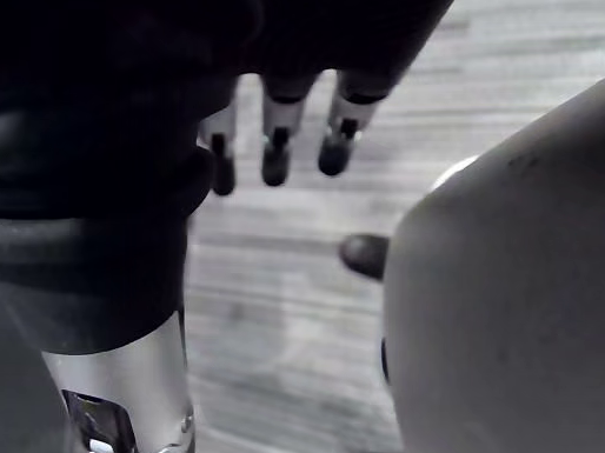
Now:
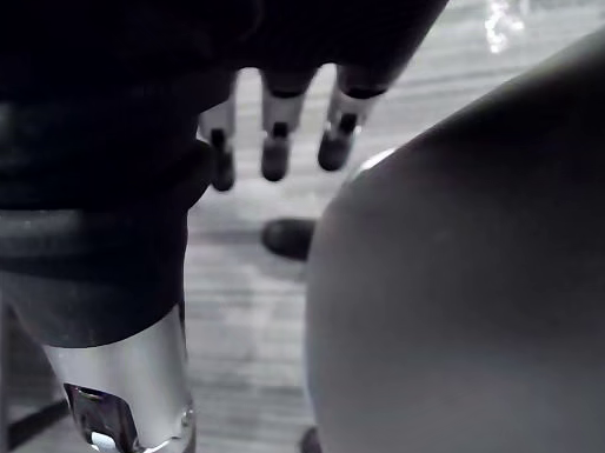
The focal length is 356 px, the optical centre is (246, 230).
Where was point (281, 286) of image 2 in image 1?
[351, 302]
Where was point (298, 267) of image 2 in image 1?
[371, 285]
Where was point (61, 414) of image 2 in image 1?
hidden
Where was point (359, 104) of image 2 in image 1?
on the gripper
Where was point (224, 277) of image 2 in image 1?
[292, 284]
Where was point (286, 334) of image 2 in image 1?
[350, 352]
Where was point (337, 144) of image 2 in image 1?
on the gripper
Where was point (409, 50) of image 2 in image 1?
on the gripper
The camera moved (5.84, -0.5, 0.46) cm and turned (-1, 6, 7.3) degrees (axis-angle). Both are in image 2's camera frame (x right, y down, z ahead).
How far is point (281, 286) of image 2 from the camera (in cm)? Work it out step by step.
Match in image 1: (351, 302)
Lens distortion: small
Without the rotation = (351, 302) rotated by (1, -6, -7.3) degrees = (319, 283)
Disparity in x = 319 - 281 = 38 px
Pixels from centre = 319 - 246 = 73 px
Depth = (focal length * move right - pixels from centre * move ahead) / disparity = (356 * 5.84 - 73 * 0.46) / 38 = (2079.04 - 33.58) / 38 = 2045.46 / 38 = 53.8 cm
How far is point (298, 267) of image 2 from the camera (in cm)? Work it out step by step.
Match in image 1: (371, 285)
Lens distortion: small
Without the rotation = (371, 285) rotated by (1, -6, -7.3) degrees = (336, 264)
Disparity in x = 336 - 298 = 38 px
Pixels from centre = 336 - 246 = 90 px
Depth = (focal length * move right - pixels from centre * move ahead) / disparity = (356 * 5.84 - 90 * 0.46) / 38 = (2079.04 - 41.4) / 38 = 2037.64 / 38 = 53.6 cm
